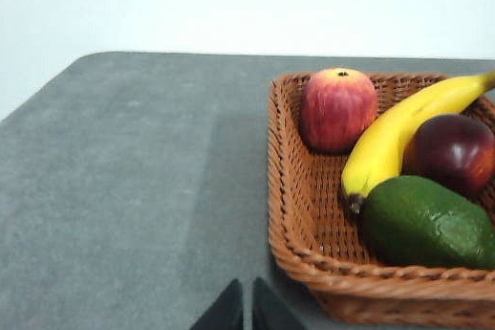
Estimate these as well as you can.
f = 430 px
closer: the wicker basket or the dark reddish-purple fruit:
The wicker basket
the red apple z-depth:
37.5 cm
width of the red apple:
6.8 cm
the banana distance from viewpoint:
36.0 cm
